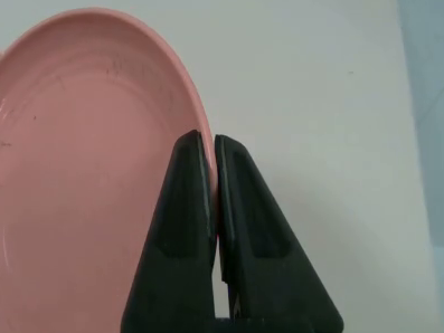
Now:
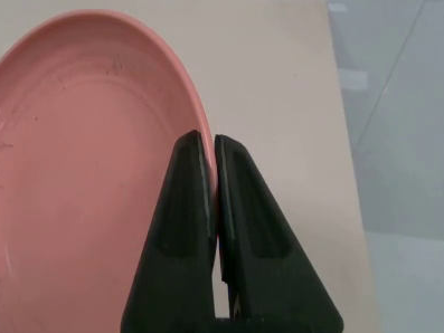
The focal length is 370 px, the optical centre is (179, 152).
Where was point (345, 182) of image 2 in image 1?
[411, 232]
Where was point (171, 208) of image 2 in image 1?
on the gripper
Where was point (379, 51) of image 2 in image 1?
out of view
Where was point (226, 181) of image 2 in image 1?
on the gripper
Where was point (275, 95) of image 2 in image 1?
[321, 96]
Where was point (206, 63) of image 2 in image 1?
[233, 45]
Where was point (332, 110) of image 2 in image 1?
[397, 123]
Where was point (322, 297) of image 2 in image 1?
on the gripper
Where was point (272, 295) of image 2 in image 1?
on the gripper
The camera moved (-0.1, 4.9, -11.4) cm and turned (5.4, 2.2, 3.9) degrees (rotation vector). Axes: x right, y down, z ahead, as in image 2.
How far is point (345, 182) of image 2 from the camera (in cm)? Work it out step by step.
Match in image 1: (411, 232)
Lens distortion: small
Without the rotation = (411, 232) rotated by (-5.4, -2.2, -3.9) degrees = (403, 251)
Disparity in y = 251 − 182 = 69 px
Pixels from centre = 251 − 152 = 99 px
Depth = (focal length × move down − pixels from centre × move ahead) ÷ disparity = (370 × 4.9 − 99 × (-11.4)) ÷ 69 = (1813 − (-1128.6)) ÷ 69 = 2941.6 ÷ 69 = 42.6 cm
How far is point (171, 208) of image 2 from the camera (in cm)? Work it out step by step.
Match in image 1: it moves with the camera, so can't triangulate
Depth ≈ 9.6 cm
